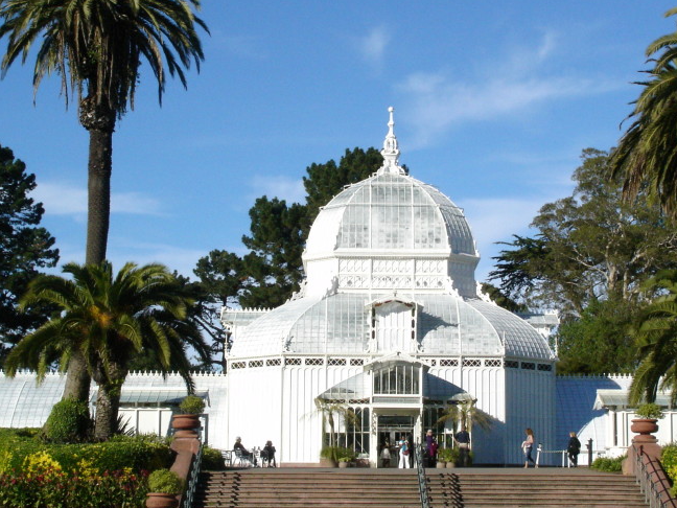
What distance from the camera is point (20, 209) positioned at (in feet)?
245

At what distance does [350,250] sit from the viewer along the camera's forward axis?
5050 centimetres

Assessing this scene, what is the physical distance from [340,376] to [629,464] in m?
14.2

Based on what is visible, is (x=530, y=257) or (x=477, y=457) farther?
(x=530, y=257)

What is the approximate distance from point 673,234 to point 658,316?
35224 millimetres

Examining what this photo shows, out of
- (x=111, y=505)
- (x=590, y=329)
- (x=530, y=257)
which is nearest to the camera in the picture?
(x=111, y=505)

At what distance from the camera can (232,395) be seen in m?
48.9

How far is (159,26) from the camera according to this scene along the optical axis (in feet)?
123

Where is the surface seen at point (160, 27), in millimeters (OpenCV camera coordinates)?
(-5493, -6984, 37523)

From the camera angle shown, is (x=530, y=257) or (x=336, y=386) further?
(x=530, y=257)

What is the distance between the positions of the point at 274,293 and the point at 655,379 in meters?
43.7

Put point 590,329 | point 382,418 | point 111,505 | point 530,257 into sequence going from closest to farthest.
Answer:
point 111,505 < point 382,418 < point 590,329 < point 530,257

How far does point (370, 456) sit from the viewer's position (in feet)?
146

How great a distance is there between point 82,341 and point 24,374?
69.8ft

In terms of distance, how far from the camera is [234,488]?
33605mm

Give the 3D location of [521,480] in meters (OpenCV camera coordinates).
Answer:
(5.26, 6.49, 33.99)

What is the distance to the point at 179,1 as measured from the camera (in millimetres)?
37613

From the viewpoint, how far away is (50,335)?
34.8 m

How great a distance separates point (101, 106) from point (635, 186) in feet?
56.6

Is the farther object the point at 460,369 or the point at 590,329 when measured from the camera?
the point at 590,329

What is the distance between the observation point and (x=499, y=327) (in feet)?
156

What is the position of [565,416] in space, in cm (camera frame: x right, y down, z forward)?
(961, 687, 5007)

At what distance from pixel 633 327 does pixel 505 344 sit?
1093 cm
